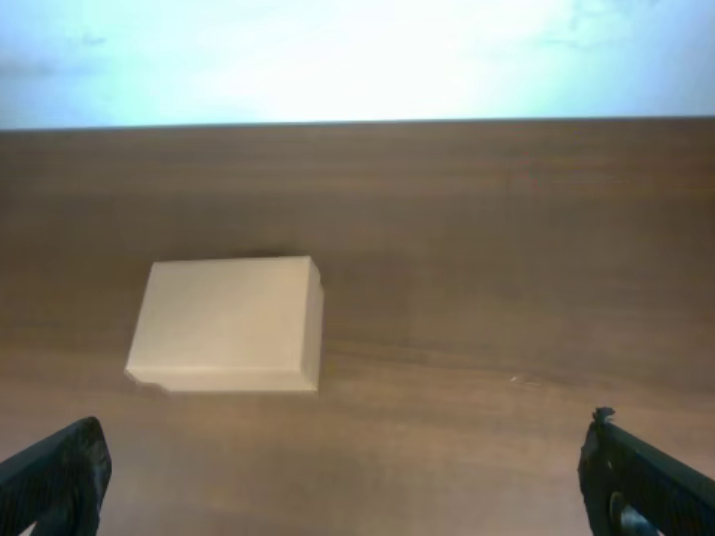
### What distance is pixel [571, 23] from the camera at (inches)?
approximately 24.4 inches

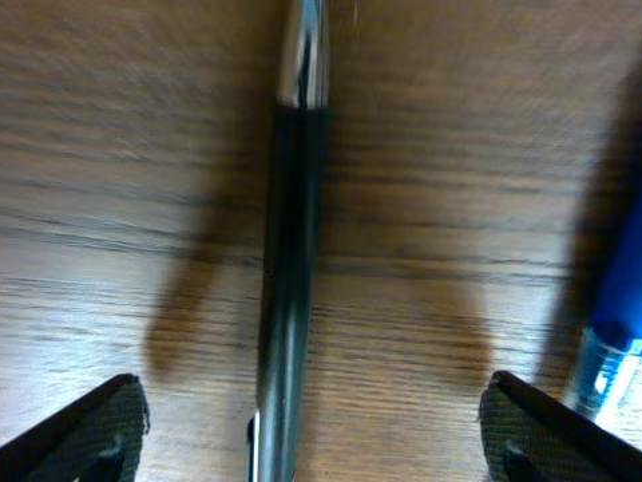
### What distance is pixel [349, 165] from the camera at (inches)?
approximately 3.1 inches

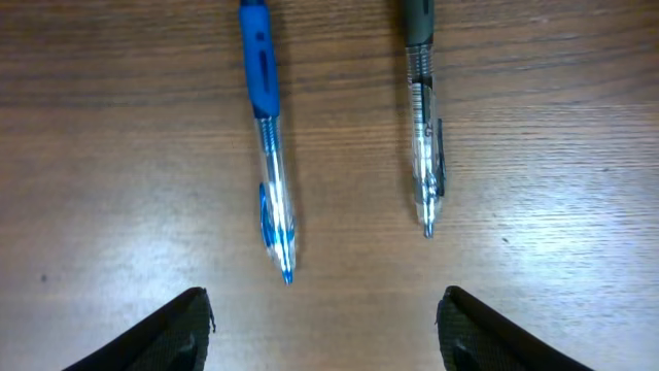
### What distance is pixel [526, 287] from the camera at (inches)?
approximately 7.2 inches

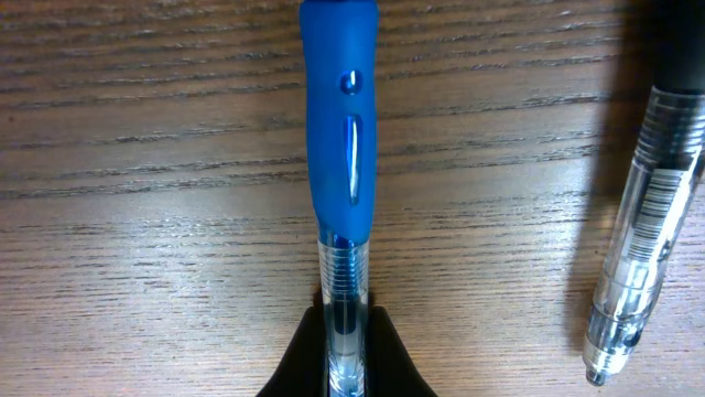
### What distance is pixel [523, 276] from the camera at (inches)?
approximately 3.6 inches

